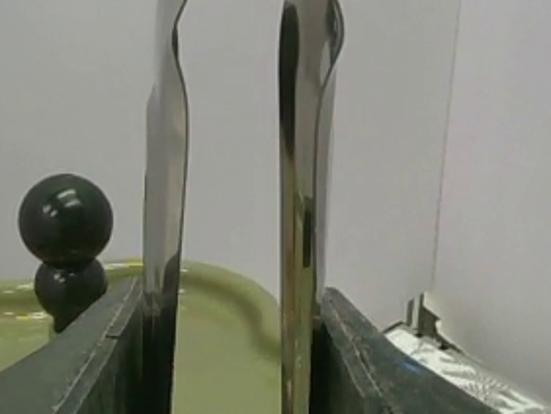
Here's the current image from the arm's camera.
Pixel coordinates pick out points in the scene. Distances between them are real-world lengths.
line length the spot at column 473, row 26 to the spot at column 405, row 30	8 cm
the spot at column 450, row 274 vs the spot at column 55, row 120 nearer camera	The spot at column 55, row 120
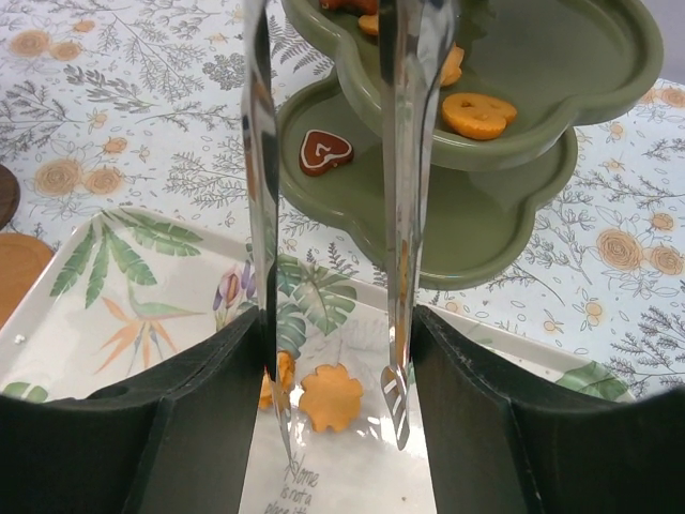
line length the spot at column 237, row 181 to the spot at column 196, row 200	4 cm
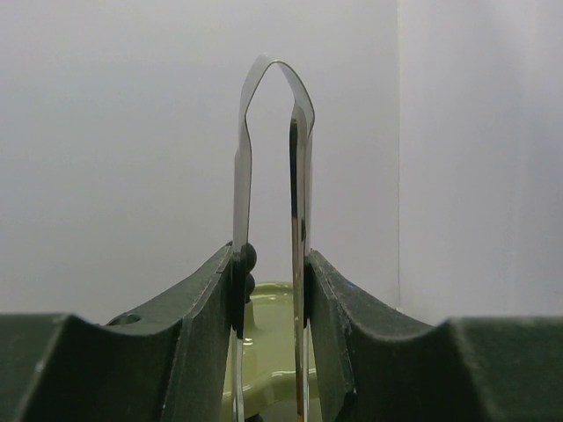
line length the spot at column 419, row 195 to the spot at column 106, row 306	58 cm
